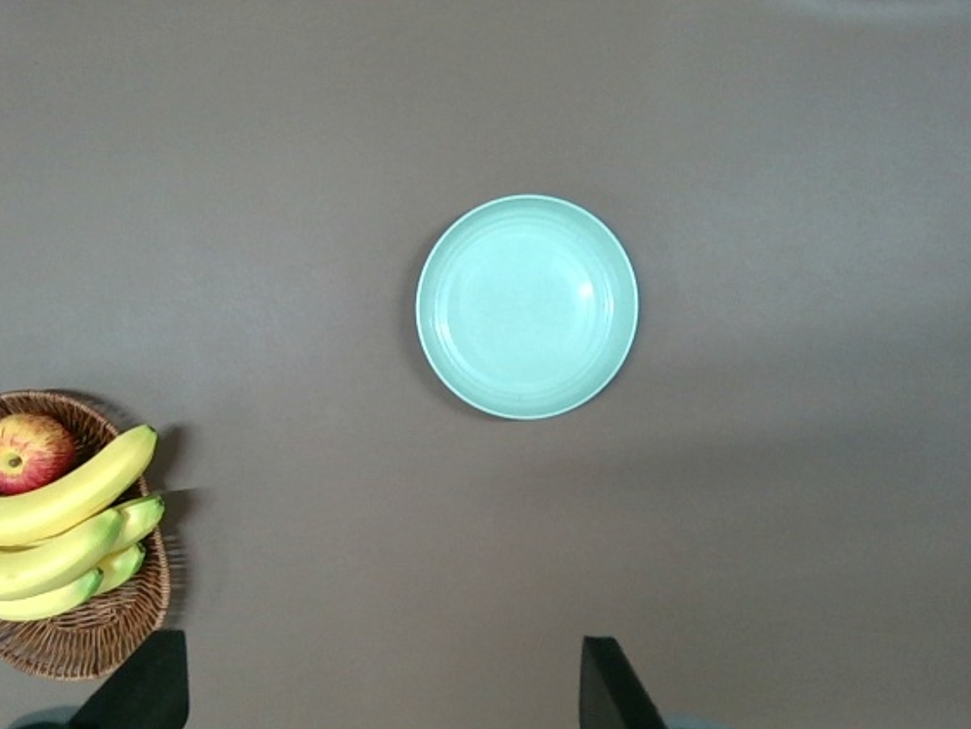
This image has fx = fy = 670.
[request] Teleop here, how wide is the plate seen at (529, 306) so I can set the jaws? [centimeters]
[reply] Looks like 20.1 centimeters.
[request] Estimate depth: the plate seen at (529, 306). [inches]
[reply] The depth is 24.3 inches.
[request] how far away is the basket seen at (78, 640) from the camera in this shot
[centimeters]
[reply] That's 65.0 centimeters.
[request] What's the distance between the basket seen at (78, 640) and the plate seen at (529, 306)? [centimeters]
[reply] About 54.1 centimeters, straight-line.
